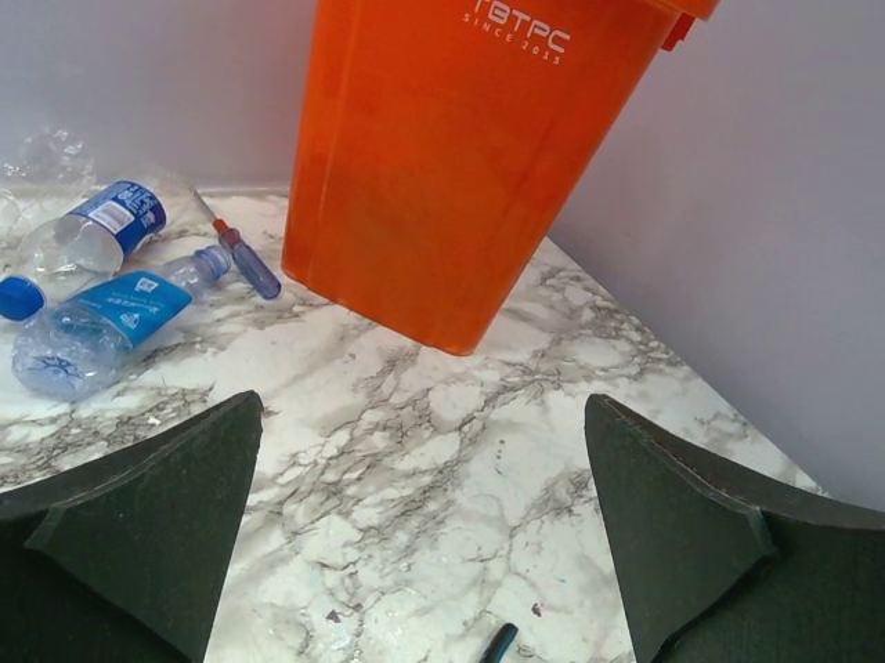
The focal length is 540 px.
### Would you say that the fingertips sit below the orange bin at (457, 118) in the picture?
yes

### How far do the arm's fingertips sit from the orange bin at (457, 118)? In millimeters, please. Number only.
344

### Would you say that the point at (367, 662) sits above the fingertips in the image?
no

